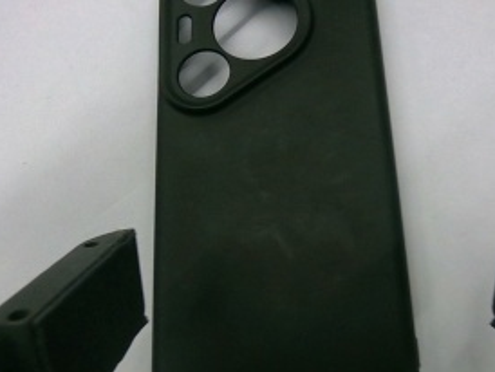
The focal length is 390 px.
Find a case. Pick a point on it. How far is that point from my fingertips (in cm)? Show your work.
Where the fingertips would meet: pixel (320, 242), depth ≈ 11.4 cm
Case: pixel (284, 237), depth ≈ 12.5 cm
Forward = object depth − fingertip depth = 12.5 − 11.4 = 1.1 cm
Right of the fingertips ≈ -1.1 cm
Down from the fingertips ≈ -0.1 cm
Distance = √(forward² + right² + down²) = √(1.1² + (-1.1)² + (-0.1)²) = 1.6 cm
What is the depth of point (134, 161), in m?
0.14
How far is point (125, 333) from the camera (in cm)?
8.4
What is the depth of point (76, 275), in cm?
6.9
